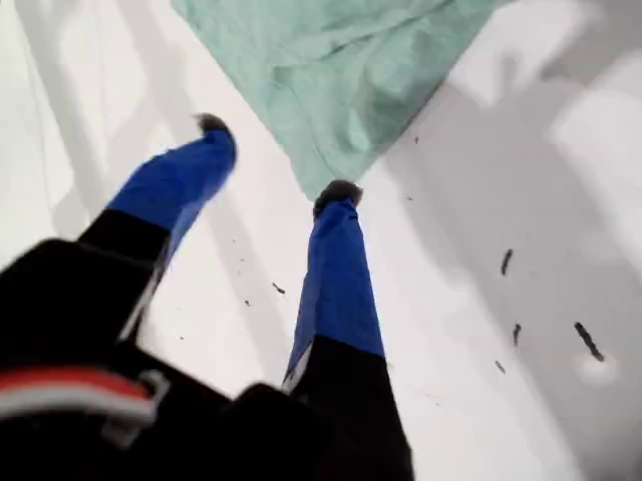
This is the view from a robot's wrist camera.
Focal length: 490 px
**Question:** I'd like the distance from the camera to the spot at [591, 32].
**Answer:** 0.196m

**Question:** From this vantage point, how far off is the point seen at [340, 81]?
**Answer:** 0.274m

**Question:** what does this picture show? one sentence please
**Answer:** a gripper with two blue-wrapped fingers with dark tips reaches toward a pale green cloth on a white surface with a few black marks.

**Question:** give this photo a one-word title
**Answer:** cloth

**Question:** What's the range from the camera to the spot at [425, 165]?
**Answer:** 0.255m

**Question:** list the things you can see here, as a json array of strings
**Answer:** ["pale green cloth", "two blue and black gripper fingers", "white surface", "black marks", "red and white cable or strip", "shadows"]

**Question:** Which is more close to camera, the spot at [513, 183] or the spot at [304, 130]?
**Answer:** the spot at [513, 183]

